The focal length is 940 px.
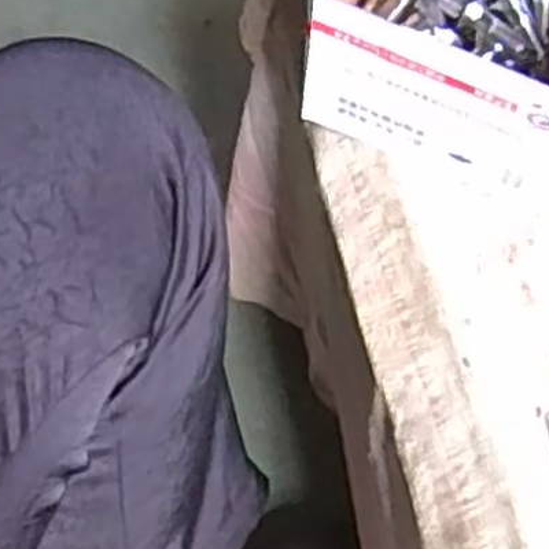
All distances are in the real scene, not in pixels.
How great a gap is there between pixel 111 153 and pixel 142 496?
6.26 inches

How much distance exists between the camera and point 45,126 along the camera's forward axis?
0.348 metres

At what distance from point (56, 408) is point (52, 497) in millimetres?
48

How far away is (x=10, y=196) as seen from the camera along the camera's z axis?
34.1cm

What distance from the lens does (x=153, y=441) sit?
0.412 meters

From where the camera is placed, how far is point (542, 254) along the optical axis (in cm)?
42.3

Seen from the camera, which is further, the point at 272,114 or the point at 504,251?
the point at 272,114

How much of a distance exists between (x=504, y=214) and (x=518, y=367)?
76mm

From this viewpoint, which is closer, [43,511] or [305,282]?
[43,511]

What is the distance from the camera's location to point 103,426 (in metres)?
0.400

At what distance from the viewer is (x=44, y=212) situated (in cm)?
34.3

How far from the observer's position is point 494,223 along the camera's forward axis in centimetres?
42.7

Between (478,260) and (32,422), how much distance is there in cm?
19.8

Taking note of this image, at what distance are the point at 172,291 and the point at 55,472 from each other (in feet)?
0.267

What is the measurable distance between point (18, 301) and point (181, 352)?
7.7cm

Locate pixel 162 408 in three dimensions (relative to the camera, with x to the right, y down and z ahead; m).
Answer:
(-0.046, 0.055, 0.404)

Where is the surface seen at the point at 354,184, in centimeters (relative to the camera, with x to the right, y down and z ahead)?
(3.8, -4.3, 44.4)

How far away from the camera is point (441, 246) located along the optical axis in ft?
1.367

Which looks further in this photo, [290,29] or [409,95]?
[290,29]

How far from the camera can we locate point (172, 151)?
37.2 centimetres

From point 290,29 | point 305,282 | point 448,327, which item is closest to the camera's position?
point 448,327

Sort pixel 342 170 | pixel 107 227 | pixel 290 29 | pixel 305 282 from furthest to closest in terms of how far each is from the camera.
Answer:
pixel 305 282 > pixel 290 29 > pixel 342 170 > pixel 107 227

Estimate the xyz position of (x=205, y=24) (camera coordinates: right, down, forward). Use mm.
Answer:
(-68, -244, 906)
